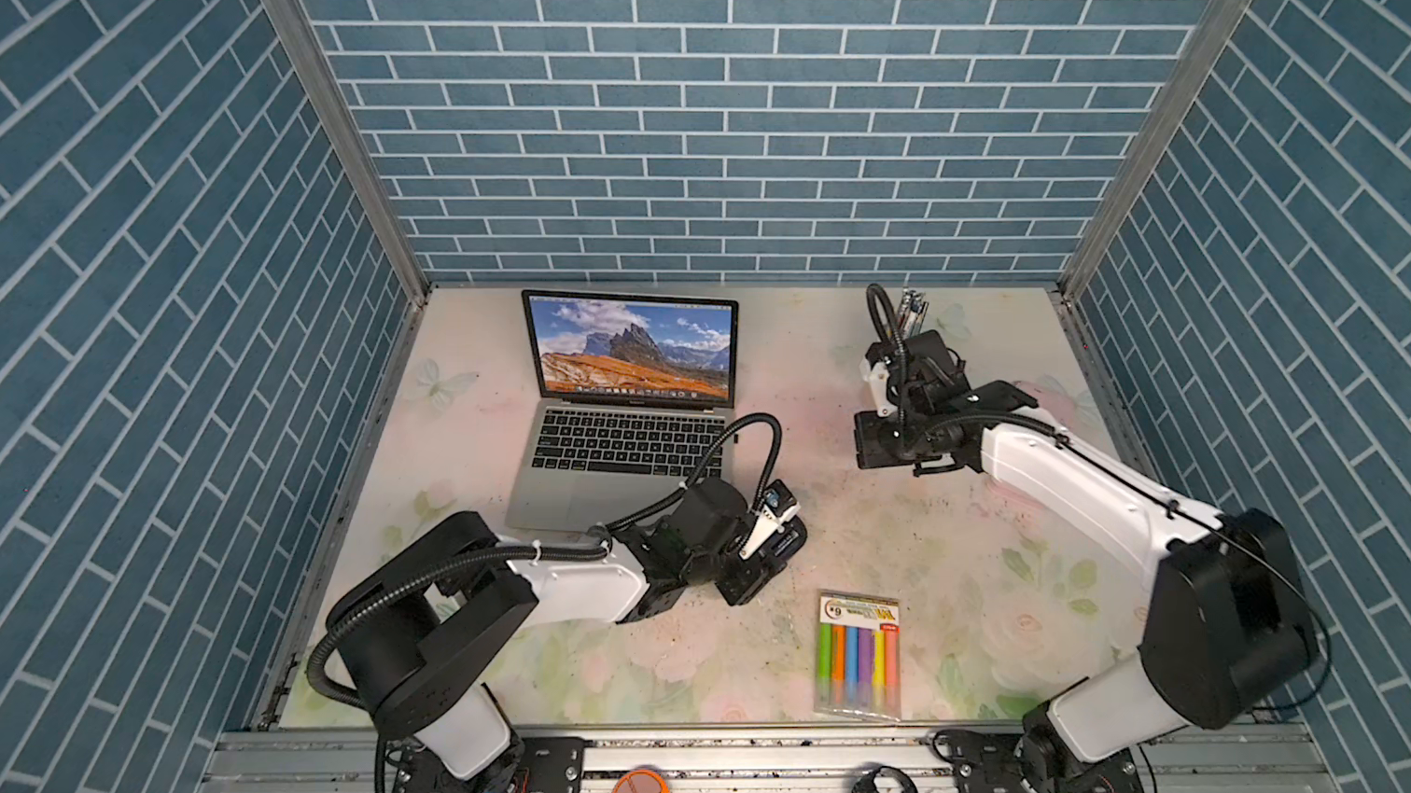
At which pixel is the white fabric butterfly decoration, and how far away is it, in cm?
(426, 370), 111.5 cm
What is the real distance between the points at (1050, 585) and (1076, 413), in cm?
29.0
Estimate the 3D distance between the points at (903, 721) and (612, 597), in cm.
41.4
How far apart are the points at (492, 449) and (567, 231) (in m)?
0.392
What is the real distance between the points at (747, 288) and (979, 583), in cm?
61.3
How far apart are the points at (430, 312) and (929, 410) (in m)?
0.901
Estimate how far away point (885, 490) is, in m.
0.979
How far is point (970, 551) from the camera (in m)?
0.931
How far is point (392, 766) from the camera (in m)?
0.739
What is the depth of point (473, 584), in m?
0.505
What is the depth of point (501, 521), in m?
0.940
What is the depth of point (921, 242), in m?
1.205
